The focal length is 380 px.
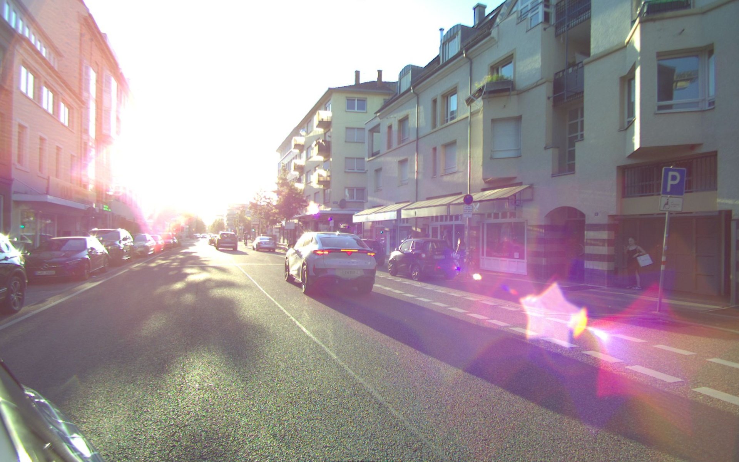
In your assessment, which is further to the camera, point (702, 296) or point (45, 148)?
point (45, 148)

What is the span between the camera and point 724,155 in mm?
10753

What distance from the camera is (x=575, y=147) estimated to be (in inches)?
598

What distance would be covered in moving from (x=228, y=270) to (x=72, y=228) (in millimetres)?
16413

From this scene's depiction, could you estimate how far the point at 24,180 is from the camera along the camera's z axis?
1817cm

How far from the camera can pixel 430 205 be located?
776 inches

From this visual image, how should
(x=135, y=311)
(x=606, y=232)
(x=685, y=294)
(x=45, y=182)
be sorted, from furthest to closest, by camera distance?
(x=45, y=182)
(x=606, y=232)
(x=685, y=294)
(x=135, y=311)

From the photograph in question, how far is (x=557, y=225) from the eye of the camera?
595 inches

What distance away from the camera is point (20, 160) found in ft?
60.1

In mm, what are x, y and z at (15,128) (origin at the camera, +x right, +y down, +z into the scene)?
(-15743, -4429, 17359)

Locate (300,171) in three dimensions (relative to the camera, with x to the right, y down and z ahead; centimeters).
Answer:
(-853, -751, 5125)

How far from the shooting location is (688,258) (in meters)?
11.5

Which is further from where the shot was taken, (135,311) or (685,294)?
(685,294)

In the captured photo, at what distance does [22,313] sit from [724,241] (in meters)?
17.1

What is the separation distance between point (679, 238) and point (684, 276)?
1124 millimetres

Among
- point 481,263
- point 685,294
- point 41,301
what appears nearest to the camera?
point 41,301

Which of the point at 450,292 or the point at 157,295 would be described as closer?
the point at 157,295

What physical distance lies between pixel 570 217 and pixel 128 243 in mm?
21719

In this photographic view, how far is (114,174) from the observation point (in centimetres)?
3413

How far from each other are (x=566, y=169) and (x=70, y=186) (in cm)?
2444

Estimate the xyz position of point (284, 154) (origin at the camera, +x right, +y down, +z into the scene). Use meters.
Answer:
(-13.31, -12.21, 64.42)

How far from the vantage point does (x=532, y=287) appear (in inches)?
500

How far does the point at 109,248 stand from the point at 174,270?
3.53 m
